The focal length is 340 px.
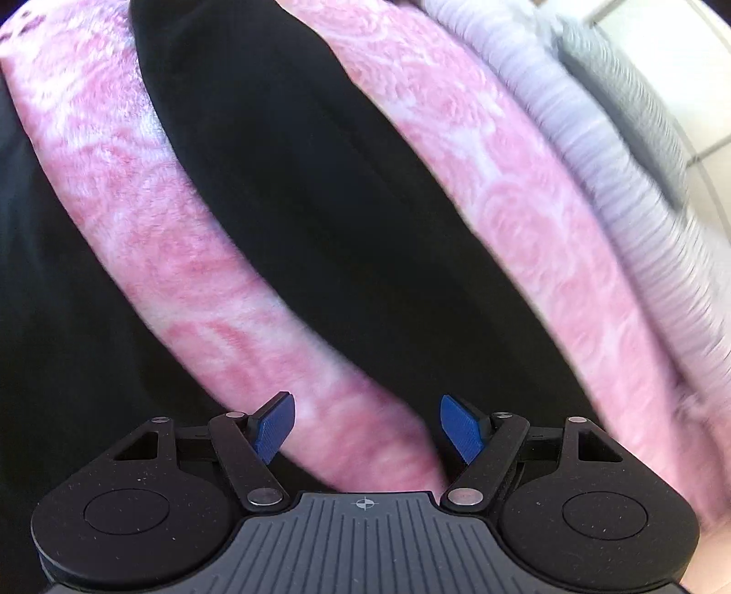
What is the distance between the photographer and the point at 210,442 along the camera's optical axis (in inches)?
3.19

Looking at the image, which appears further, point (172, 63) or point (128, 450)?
point (172, 63)

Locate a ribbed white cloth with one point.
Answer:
(617, 183)

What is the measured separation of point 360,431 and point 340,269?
109mm

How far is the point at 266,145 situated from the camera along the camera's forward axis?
0.235 metres

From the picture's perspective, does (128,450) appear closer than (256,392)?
Yes

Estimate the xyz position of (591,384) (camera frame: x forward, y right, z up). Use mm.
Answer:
(309, 268, -75)

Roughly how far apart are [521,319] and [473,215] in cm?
10.7

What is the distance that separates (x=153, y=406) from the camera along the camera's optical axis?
0.549 feet

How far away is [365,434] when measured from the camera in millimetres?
212

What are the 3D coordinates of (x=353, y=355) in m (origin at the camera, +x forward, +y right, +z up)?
(0.224, 0.001, -0.025)

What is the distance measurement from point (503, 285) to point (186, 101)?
1.059 ft

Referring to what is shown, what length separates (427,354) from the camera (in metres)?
0.242

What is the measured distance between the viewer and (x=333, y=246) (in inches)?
9.26

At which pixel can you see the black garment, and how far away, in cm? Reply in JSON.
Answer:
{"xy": [320, 206], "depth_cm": 23.9}

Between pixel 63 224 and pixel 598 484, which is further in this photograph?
pixel 63 224

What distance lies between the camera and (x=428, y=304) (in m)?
0.251

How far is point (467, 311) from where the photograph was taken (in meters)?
0.261

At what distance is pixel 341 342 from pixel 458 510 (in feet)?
0.568
